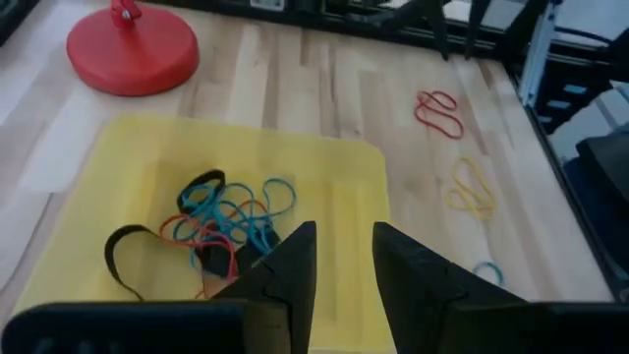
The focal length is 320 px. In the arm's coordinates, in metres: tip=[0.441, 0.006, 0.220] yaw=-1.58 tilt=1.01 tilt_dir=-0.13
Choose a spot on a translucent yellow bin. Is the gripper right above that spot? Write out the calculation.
Translucent yellow bin: pixel (153, 150)
Where the gripper would land: (288, 344)
Offset right in the image ≈ -0.152 m
Offset up in the image ≈ 0.171 m
Image right, in the arm's axes = (cos(yaw), sin(yaw)) = (cos(-1.58), sin(-1.58)) = (-0.009, -1.000)
Image up, in the arm's axes = (-sin(yaw), cos(yaw)) = (1.000, -0.009)
Move = offset right × image right + offset up × image up = -0.152 × (-0.009, -1.000) + 0.171 × (1.000, -0.009) = (0.172, 0.150) m
Target = tip + move = (0.441, 0.006) + (0.172, 0.150) = (0.613, 0.156) m
Distance to move = √(0.172² + 0.150²) = 0.228 m
Lined up (within 0.02 m)? 0.228 ≥ 0.02, so no
